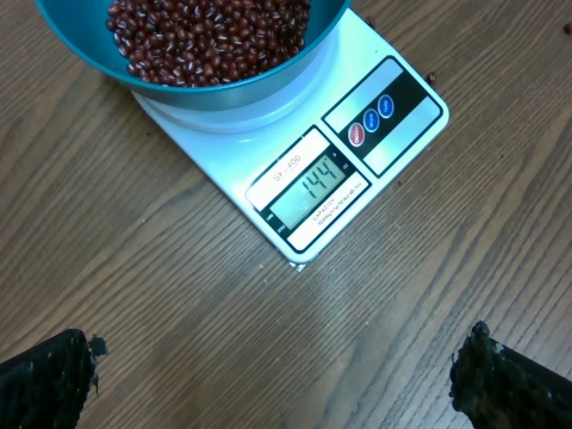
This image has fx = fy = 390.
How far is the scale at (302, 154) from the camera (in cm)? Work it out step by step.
Real size ≈ 15.1 cm
Edge pixels: (216, 183), (375, 32)
Apparent size = √((375 - 216)² + (183 - 32)²) = 219 px
Distance from the camera = focal length · real size / apparent size = 390 · 15.1 / 219 = 26.9 cm
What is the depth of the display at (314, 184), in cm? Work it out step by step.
Real size ≈ 5.1 cm
Edge pixels: (280, 219), (335, 164)
Apparent size = √((335 - 280)² + (219 - 164)²) = 78 px
Distance from the camera = focal length · real size / apparent size = 390 · 5.1 / 78 = 25.5 cm
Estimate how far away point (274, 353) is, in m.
0.255
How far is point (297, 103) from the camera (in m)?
0.251
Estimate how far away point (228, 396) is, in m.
0.251
